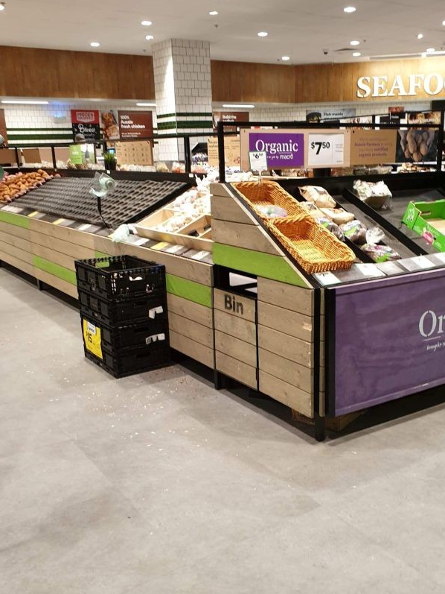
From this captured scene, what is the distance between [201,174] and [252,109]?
14703 millimetres

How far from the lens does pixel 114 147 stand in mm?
8368

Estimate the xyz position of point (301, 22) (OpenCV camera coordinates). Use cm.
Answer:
(157, -540, 1172)

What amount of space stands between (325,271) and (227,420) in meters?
1.05

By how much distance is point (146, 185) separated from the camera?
596 centimetres

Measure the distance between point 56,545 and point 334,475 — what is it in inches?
50.4

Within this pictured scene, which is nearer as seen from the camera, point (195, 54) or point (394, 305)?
point (394, 305)

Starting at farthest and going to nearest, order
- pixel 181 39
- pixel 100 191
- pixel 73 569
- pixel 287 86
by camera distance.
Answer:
pixel 287 86
pixel 181 39
pixel 100 191
pixel 73 569

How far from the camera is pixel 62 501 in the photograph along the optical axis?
2.66 meters

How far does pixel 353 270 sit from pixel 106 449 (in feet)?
5.31

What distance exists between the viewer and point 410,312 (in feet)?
10.4

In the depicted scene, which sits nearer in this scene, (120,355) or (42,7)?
(120,355)

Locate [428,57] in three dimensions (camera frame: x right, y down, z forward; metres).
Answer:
(5.62, -6.53, 16.08)

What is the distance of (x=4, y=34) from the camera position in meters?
12.1

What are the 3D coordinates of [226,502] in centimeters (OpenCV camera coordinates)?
(2, 91, 257)

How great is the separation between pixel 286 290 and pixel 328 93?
16.0 metres

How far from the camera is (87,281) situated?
427 cm

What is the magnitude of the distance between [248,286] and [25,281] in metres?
4.37

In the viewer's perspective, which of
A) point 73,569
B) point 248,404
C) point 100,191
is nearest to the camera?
point 73,569

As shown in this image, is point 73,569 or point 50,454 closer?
point 73,569

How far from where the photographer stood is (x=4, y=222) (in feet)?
25.8

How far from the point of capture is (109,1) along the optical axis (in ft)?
31.4

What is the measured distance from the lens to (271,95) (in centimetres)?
1771
